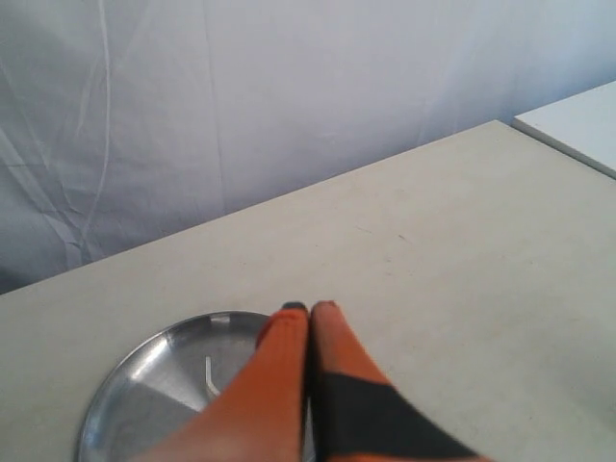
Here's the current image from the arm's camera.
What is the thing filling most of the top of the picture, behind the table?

It looks like a pale grey sheet or curtain.

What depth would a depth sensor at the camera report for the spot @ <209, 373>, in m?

0.529 m

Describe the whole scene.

A round silver metal tray or pan sits on a pale tabletop, partly hidden by the orange and dark gripper fingers in front of it. A pale grey sheet or curtain hangs behind the table. The edge of a flat white surface shows at the upper right.

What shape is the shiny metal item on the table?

It is round, with a raised rim.

